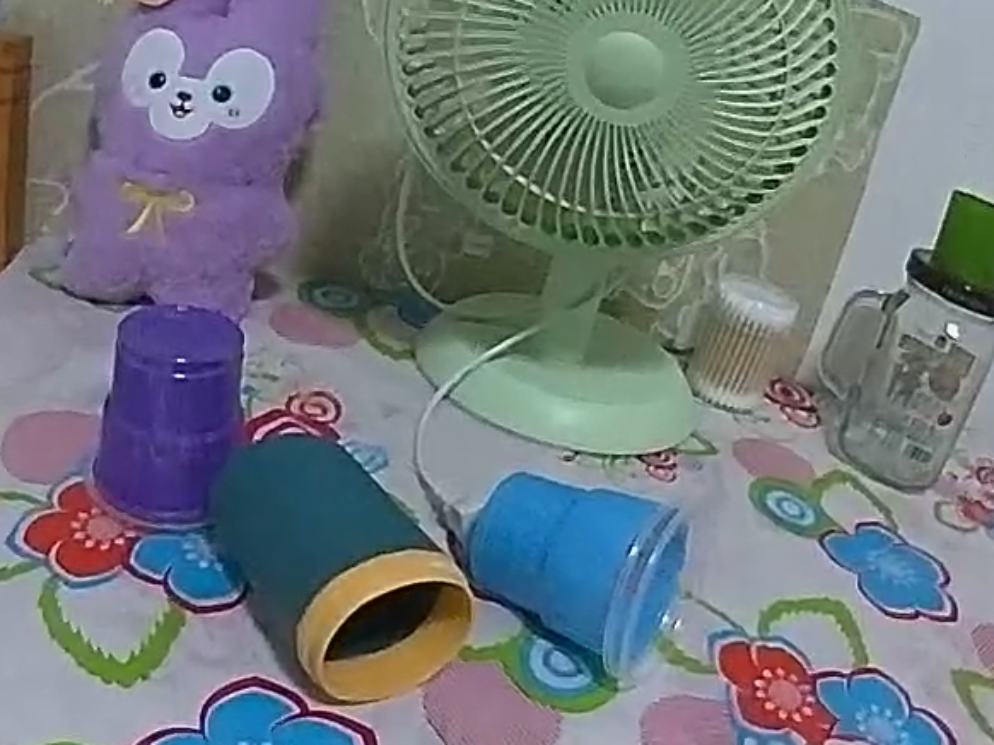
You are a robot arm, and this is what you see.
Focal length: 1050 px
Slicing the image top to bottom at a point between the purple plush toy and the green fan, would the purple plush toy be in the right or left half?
left

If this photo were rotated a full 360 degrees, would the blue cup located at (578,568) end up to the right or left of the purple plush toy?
right

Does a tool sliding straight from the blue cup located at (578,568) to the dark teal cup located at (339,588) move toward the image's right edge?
no

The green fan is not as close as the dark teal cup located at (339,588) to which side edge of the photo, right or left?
left

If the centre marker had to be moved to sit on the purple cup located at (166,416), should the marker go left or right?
left

